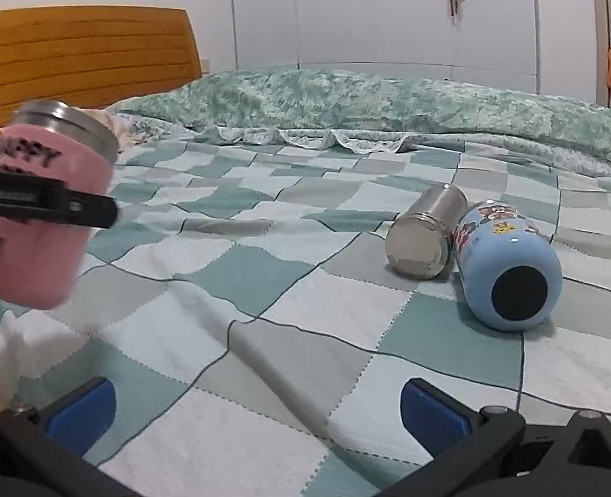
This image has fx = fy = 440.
The green duvet @ column 406, row 105 vs the light blue patterned bottle @ column 508, row 270, which is nearer the lens?
Answer:
The light blue patterned bottle, it seems.
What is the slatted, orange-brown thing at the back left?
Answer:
It's the wooden headboard of a bed.
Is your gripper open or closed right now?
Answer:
My gripper is open, with its two blue-padded fingers wide apart.
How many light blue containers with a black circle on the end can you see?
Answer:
Just one.
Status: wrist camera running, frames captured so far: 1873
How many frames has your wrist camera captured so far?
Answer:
1873 frames.
Depth to the steel cup @ column 421, row 235, please.
Answer:
About 38.7 cm.
i need the depth for the pink cup @ column 33, row 262
Answer:
Close to 19.6 cm.
